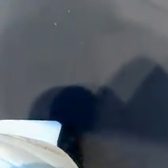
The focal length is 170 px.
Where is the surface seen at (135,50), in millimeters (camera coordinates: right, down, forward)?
(52, -36, 164)

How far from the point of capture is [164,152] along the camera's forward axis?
0.140m

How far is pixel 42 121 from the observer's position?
0.473 feet

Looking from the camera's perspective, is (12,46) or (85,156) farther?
(12,46)

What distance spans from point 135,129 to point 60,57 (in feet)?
0.330

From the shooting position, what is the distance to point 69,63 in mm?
160

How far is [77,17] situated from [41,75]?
7.6 centimetres

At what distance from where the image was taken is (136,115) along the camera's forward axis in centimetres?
14.9

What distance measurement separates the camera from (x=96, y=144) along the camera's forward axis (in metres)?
0.143

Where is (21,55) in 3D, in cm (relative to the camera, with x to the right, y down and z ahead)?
(-6.5, -3.2, 16.3)

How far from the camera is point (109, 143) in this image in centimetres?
14.3

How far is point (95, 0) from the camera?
0.587 feet

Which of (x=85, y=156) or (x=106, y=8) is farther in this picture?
(x=106, y=8)

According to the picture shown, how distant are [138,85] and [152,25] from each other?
78 millimetres

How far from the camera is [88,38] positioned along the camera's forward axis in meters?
0.167

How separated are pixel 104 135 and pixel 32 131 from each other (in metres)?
0.065

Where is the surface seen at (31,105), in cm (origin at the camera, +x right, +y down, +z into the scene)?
(-5.0, 1.9, 15.1)

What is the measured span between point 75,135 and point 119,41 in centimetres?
10.4

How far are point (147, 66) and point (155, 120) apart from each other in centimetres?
5.6

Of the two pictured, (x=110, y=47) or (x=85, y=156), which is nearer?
(x=85, y=156)

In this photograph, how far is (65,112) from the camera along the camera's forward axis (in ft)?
0.491
